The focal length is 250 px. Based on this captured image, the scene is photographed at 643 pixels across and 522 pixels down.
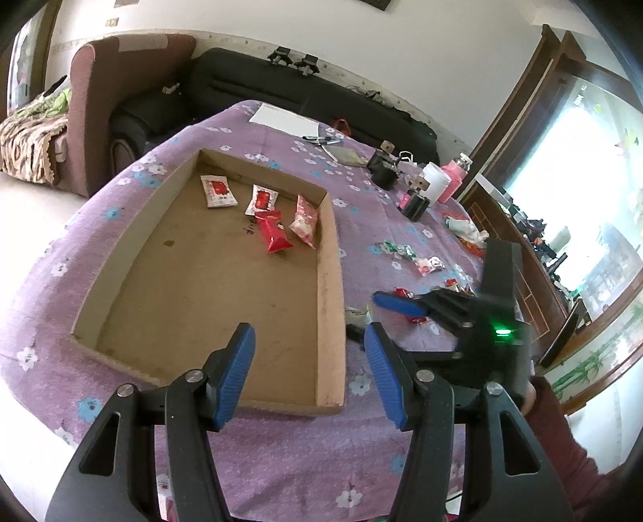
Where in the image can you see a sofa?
[133, 80]

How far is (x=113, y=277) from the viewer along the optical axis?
15.8 centimetres

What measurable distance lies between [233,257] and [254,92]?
57.36 inches

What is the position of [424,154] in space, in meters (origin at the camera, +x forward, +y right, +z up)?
(1.515, 0.825, 0.777)

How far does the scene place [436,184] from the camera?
0.573m

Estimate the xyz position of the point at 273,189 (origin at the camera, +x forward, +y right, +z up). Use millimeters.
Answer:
(346, -52, 107)

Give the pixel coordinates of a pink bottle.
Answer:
[454, 181]

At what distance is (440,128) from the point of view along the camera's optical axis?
1.532 m

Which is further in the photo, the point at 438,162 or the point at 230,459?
the point at 438,162

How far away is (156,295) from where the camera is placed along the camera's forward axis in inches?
7.31

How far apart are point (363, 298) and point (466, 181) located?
1.716 m

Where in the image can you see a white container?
(434, 185)

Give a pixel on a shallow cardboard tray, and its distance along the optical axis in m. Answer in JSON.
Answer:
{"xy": [332, 281], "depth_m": 0.252}

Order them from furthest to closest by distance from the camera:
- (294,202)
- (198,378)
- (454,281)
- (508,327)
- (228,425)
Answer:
(454,281) → (294,202) → (228,425) → (508,327) → (198,378)

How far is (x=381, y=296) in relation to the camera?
25.6cm

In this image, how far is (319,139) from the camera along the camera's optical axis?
59.7 cm

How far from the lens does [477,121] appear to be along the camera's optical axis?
1.423m

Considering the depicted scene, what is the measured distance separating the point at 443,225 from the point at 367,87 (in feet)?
4.625

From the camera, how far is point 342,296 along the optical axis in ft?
0.744

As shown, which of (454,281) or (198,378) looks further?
(454,281)

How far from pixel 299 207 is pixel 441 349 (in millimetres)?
276
